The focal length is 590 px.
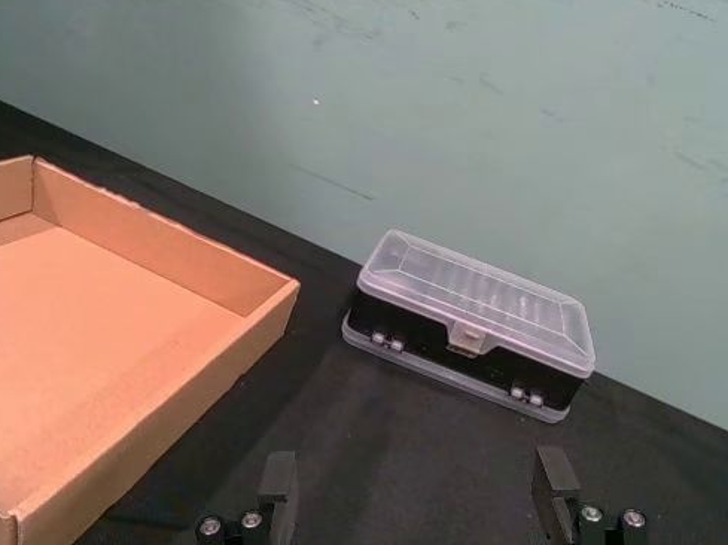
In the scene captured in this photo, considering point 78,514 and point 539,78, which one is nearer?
point 78,514

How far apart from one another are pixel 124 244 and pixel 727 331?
24.64 inches

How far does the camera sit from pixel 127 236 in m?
0.375

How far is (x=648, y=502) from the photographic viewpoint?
1.119ft

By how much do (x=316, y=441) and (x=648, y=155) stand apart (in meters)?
0.496

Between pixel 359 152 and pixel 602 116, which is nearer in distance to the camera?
pixel 602 116

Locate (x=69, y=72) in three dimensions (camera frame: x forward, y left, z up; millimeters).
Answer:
(834, 420, 285)

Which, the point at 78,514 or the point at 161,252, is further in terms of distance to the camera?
the point at 161,252

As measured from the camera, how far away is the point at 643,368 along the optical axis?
696 millimetres

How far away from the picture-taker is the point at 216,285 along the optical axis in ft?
1.206

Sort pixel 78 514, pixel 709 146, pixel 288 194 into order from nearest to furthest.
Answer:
pixel 78 514 < pixel 709 146 < pixel 288 194

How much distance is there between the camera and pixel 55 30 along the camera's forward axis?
815 mm

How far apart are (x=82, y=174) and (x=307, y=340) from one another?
9.45 inches

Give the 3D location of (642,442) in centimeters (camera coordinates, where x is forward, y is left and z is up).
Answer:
(39.1, -18.8, -11.5)

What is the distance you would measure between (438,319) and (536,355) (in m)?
0.063

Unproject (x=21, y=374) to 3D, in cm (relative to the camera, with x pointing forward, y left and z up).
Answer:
(27.3, 16.0, -4.8)

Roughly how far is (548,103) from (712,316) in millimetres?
299

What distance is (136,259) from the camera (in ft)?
1.244

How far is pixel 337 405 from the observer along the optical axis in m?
0.326

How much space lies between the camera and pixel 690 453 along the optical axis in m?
0.399

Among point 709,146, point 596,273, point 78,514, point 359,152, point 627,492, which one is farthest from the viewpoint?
point 359,152

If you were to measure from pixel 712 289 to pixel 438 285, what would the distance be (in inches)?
16.55

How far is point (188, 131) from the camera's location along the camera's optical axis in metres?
0.799
